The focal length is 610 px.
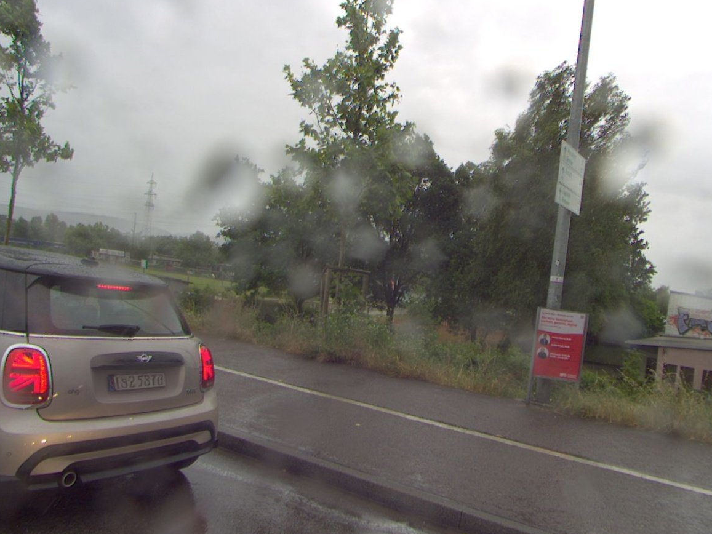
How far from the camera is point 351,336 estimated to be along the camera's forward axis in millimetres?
9792

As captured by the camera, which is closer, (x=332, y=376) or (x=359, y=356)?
(x=332, y=376)

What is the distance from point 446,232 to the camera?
46.5 m

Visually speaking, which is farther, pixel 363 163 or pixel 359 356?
pixel 363 163

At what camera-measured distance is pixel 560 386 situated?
8.08m

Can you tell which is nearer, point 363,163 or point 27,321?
point 27,321

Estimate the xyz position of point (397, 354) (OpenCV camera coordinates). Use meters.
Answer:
(0.65, 1.31, 9.41)

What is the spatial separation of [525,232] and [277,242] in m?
17.5

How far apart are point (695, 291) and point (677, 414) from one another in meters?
61.4

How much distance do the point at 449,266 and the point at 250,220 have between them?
50.9 ft

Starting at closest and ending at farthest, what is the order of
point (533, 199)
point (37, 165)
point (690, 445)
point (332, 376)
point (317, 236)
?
1. point (690, 445)
2. point (332, 376)
3. point (37, 165)
4. point (533, 199)
5. point (317, 236)

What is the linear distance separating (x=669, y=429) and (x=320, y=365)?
4.76 meters

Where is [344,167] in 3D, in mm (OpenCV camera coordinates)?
(-185, -1731, 11046)

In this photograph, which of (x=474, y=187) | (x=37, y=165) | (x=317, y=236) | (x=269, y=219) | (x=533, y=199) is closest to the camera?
(x=37, y=165)

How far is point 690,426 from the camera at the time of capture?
7.09 meters

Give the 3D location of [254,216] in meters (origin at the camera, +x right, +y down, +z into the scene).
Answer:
(-7.32, -3.48, 44.41)

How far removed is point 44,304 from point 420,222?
36.6m

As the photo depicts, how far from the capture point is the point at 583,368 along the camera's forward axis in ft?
25.8

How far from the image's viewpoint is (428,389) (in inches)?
321

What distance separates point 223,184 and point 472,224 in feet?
61.1

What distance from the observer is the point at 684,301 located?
1984 inches

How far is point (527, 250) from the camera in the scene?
32.1 meters

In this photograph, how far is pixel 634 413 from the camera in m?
7.33
